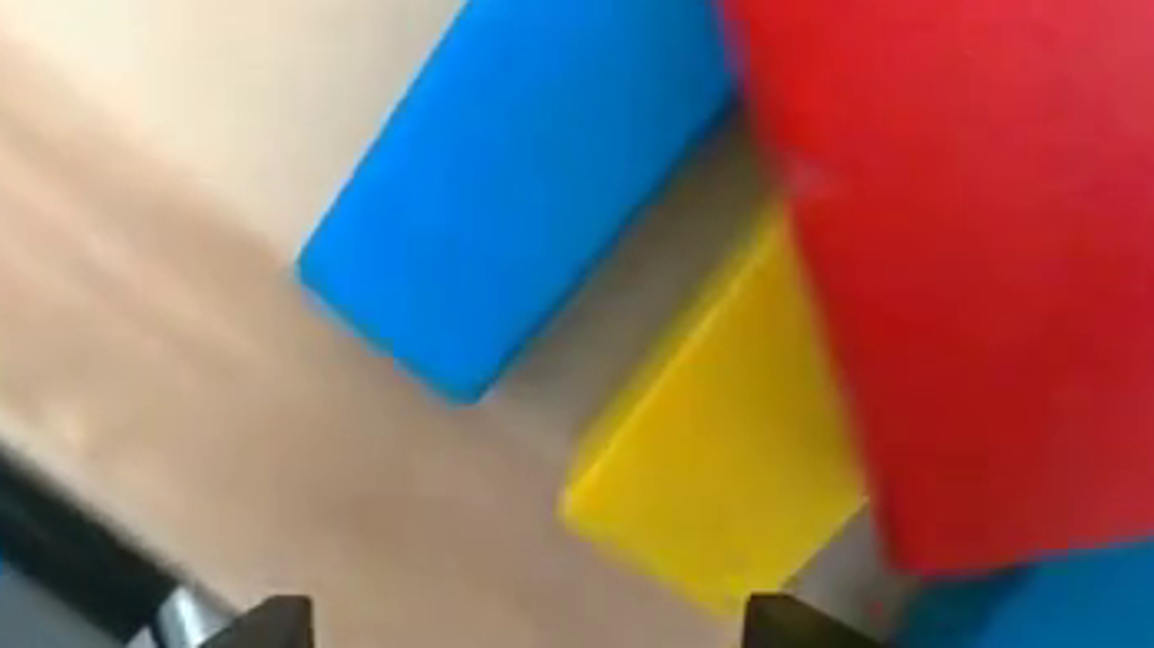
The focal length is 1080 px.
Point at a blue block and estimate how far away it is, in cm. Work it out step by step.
Pixel: (557, 110)
Endpoints: (437, 47), (653, 193)
Size in the image = sqrt((653 - 437)^2 + (193 - 47)^2) = 261 px
Actual size: about 2.4 cm
Distance = focal length * actual size / size in the image = 1080 * 2.4 / 261 = 9.9 cm
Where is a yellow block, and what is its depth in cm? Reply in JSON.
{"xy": [712, 477], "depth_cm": 11.1}
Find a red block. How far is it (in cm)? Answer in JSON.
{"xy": [977, 4], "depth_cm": 7.4}
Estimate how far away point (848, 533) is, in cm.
11.9
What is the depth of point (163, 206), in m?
0.12
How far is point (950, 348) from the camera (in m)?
0.09
